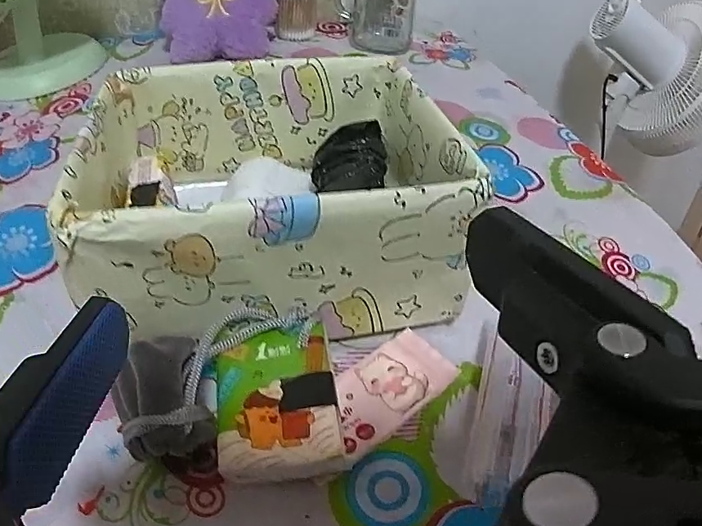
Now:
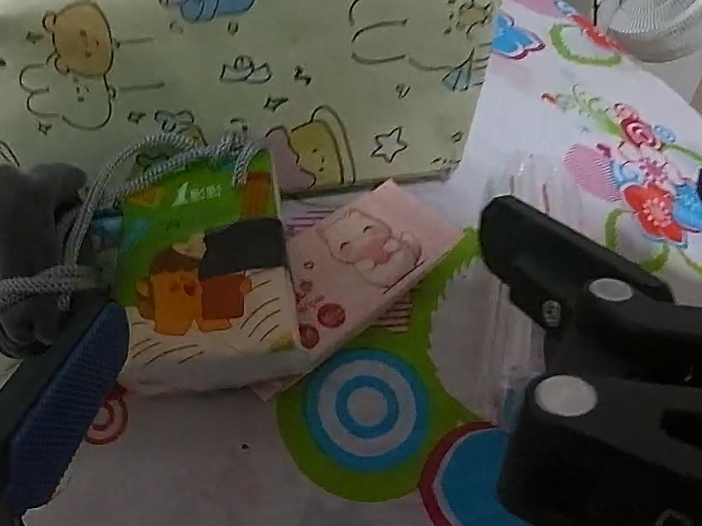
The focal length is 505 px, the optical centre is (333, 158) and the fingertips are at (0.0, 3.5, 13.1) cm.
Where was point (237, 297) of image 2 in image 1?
[305, 425]
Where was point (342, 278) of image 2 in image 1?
[373, 405]
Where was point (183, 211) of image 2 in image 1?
[264, 364]
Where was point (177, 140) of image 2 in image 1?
[257, 313]
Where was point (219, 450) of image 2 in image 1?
[289, 519]
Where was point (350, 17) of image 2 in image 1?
[380, 236]
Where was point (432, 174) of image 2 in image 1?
[440, 321]
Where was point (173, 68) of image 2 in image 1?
[256, 271]
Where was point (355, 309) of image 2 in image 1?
[381, 426]
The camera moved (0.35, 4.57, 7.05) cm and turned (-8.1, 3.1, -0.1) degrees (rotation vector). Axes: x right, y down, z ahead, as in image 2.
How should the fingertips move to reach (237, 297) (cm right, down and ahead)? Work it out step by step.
Match in image 1: (305, 425)
Lens distortion: too large to triangulate
Depth by eye ≈ 12.8 cm
Right of the camera ≈ -2.5 cm
Down from the camera ≈ 3.7 cm
From the fingertips = (right, down, depth) − fingertips = (-2.5, 3.7, 12.8) − (0.0, 3.5, 13.1) = (-2.5, 0.2, -0.3) cm
Between the fingers? maybe
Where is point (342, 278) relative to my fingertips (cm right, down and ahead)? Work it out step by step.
Match in image 1: (373, 405)
Lens distortion: too large to triangulate
Depth by eye ≈ 16.1 cm
Right of the camera = (x − centre x) × depth / focal length = (342 − 333) × 16.1 / 505 = 0.3 cm
Down from the camera = (y − centre y) × depth / focal length = (278 − 158) × 16.1 / 505 = 3.8 cm
From the fingertips = (right, down, depth) − fingertips = (0.3, 3.8, 16.1) − (0.0, 3.5, 13.1) = (0.3, 0.3, 3.0) cm
Between the fingers? no
